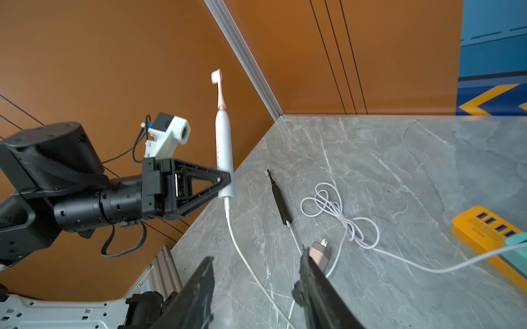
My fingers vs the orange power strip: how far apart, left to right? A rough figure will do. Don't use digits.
thirty-two centimetres to the right
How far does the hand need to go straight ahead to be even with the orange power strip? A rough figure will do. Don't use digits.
fourteen centimetres
